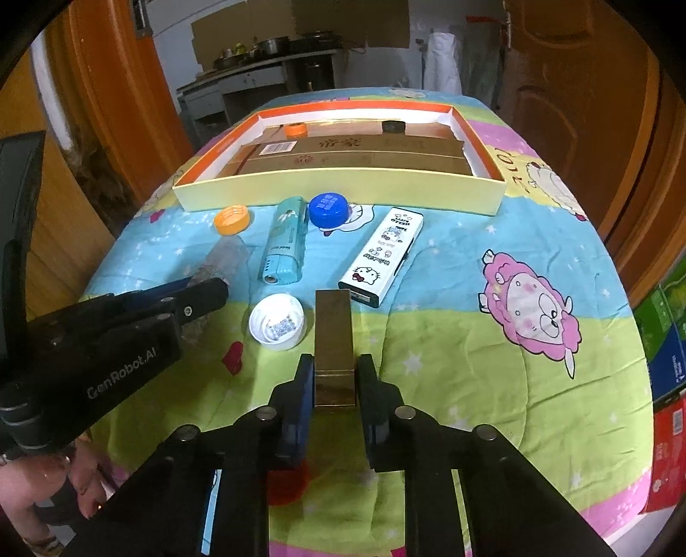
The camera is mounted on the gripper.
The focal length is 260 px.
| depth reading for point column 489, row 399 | 11 centimetres |
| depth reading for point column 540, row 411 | 10 centimetres |
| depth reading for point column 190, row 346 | 15 centimetres |
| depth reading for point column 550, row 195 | 20 centimetres |
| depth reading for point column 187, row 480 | 5 centimetres |
